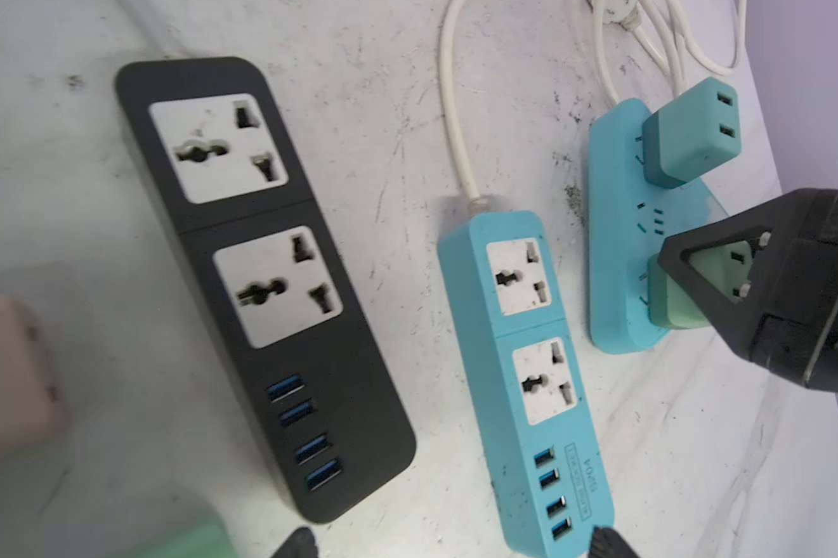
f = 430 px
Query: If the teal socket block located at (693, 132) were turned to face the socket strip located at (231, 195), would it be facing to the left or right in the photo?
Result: left
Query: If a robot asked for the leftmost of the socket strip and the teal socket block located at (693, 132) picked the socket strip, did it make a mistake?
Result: no
